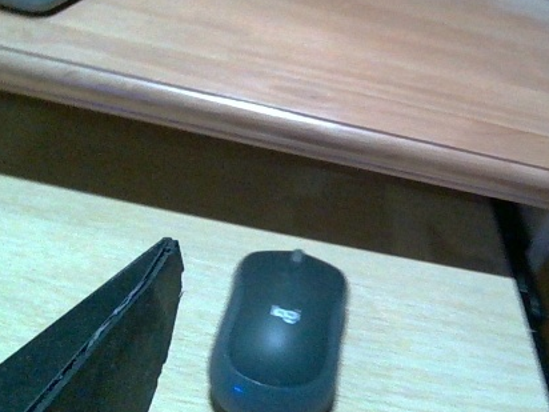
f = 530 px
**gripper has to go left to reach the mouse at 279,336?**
yes

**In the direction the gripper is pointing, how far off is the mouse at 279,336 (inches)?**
2.8 in

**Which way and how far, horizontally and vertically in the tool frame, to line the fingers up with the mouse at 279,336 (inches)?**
1.4 in left, 4.2 in down

